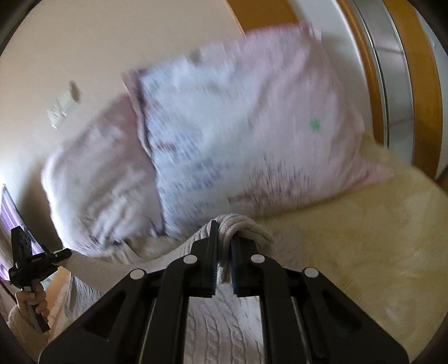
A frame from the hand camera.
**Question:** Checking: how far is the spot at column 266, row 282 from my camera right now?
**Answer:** 61 mm

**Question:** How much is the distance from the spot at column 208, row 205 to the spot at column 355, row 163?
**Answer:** 269 mm

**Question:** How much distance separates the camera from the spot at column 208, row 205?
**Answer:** 273 mm

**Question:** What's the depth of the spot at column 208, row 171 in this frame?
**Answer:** 264 mm

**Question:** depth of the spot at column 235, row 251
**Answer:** 88 mm

